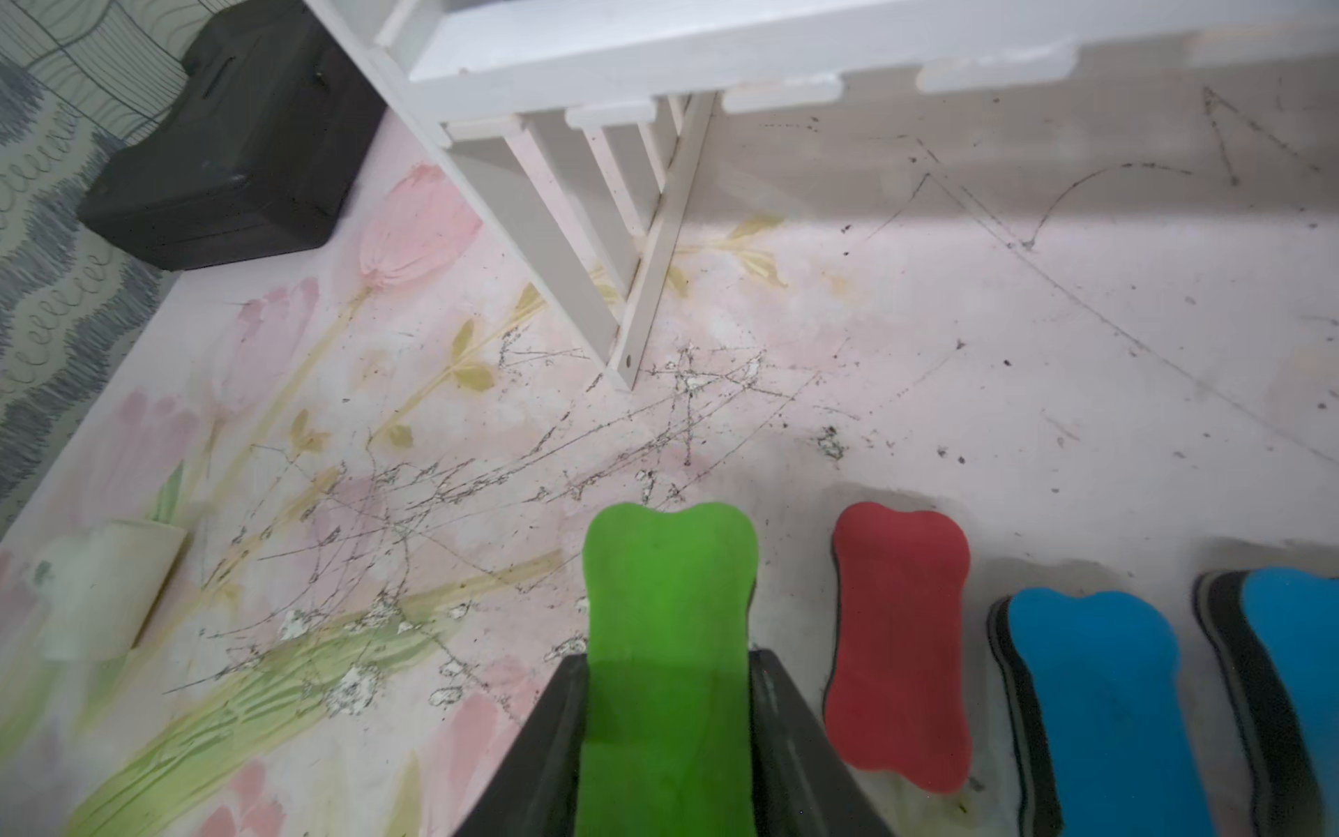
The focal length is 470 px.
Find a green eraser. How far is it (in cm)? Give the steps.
Pixel: (670, 572)
Endpoints: (589, 669), (748, 670)
Apparent size = √((748 - 589)² + (670 - 669)²) = 159 px
Physical size ≈ 2.9 cm
Depth = focal length × physical size / apparent size = 470 × 2.9 / 159 = 8.6 cm
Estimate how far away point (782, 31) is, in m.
0.071
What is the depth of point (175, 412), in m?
0.325
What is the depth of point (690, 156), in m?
0.254
